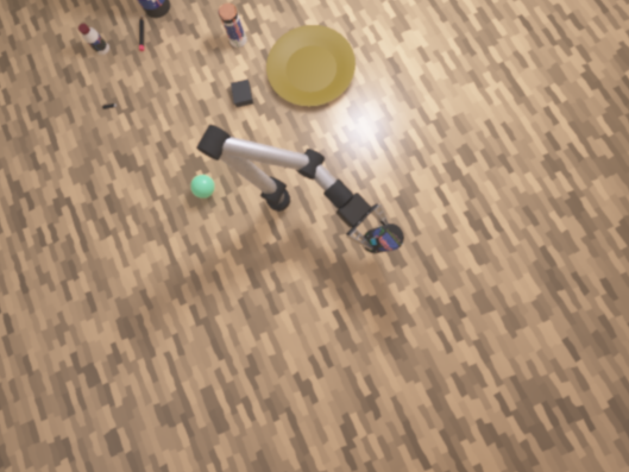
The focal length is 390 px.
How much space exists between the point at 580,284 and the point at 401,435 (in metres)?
0.61

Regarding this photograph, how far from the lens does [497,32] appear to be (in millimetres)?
1173

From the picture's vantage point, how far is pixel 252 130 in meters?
1.17

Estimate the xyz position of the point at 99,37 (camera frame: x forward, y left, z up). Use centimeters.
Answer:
(119.5, 66.6, 61.5)

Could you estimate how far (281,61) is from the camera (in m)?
1.19

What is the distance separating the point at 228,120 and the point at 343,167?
37.6 cm

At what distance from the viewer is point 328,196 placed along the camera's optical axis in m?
0.94

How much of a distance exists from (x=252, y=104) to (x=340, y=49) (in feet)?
1.03

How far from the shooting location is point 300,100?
115.9 centimetres

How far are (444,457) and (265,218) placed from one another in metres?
0.77

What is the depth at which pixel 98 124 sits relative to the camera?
1208mm

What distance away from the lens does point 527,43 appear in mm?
1162

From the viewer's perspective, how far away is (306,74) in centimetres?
118.7

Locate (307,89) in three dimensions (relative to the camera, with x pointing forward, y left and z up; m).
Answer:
(1.178, 0.023, 0.444)

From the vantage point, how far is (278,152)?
2.898 feet

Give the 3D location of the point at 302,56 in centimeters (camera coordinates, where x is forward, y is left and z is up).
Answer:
(119.7, 3.8, 55.5)

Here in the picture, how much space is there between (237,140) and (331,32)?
583mm
